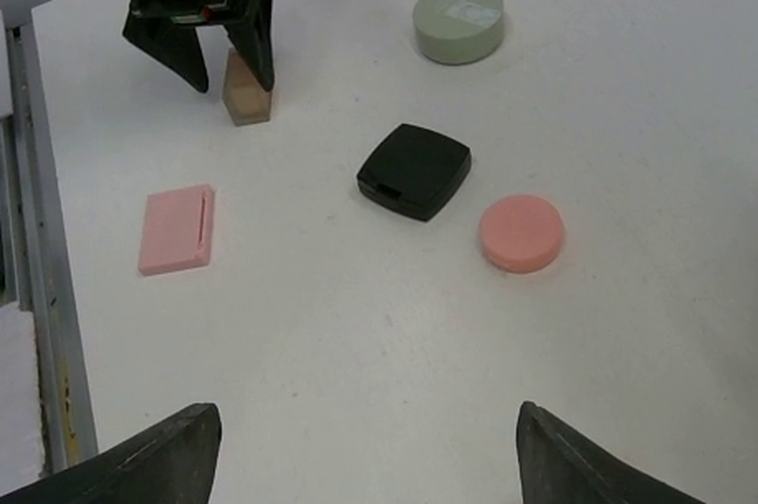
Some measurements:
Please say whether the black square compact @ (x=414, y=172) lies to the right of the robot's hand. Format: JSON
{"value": true}
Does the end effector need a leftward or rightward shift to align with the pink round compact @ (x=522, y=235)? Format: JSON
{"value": "right"}
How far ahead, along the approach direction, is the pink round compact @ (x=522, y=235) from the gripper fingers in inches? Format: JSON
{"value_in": 9.8}
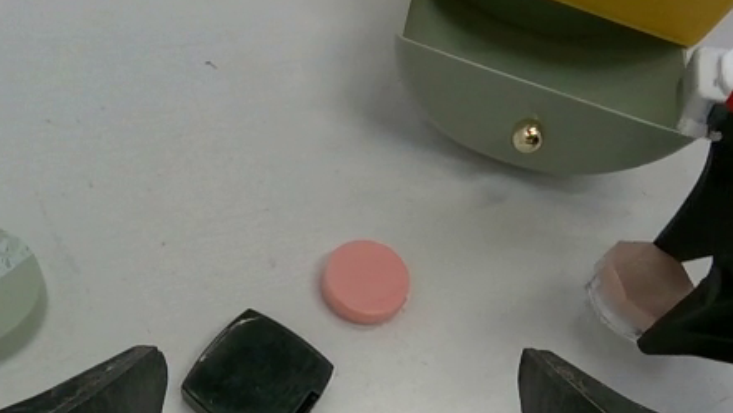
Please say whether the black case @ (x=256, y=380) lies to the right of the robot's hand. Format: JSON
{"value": false}
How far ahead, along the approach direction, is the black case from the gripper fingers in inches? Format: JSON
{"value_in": 4.2}
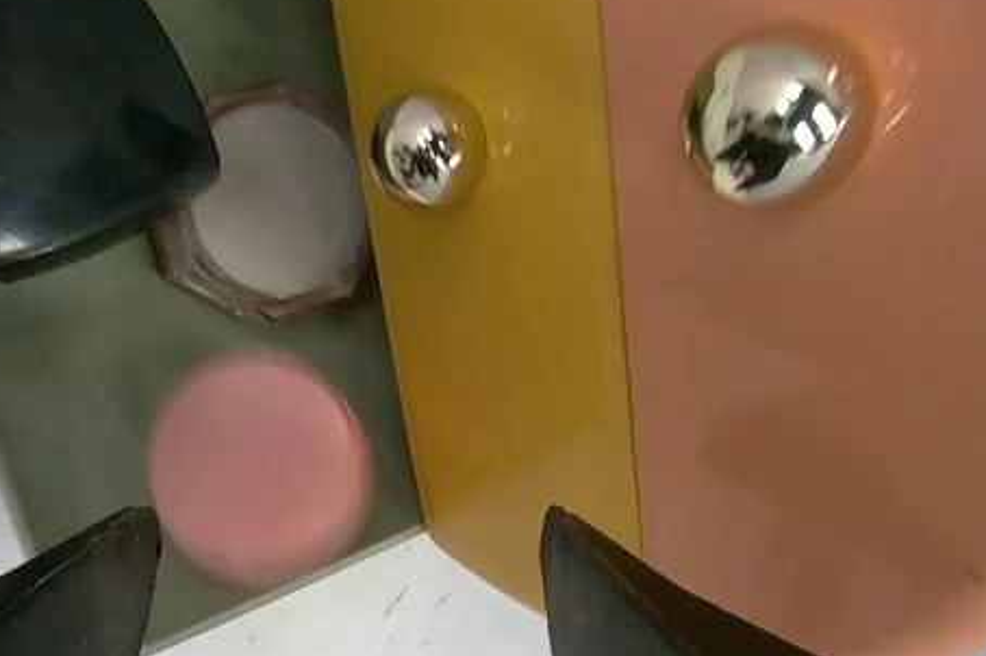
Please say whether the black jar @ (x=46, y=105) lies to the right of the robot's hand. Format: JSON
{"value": false}
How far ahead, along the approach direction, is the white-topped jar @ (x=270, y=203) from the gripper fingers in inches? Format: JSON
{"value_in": 4.8}
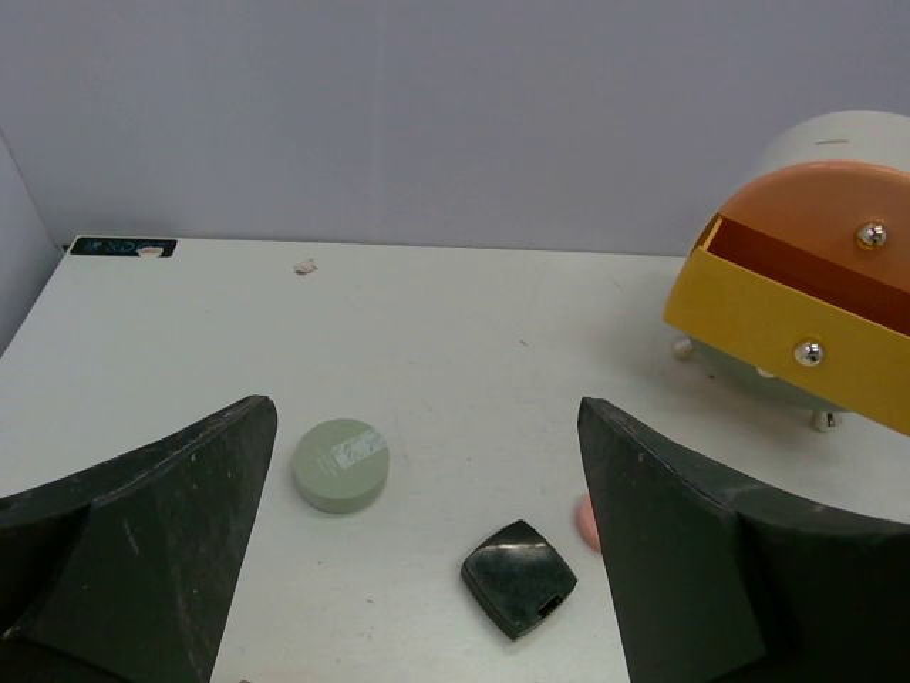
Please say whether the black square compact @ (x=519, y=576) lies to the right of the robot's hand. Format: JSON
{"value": true}
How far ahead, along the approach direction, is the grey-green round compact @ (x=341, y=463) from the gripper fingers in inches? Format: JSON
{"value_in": 5.0}
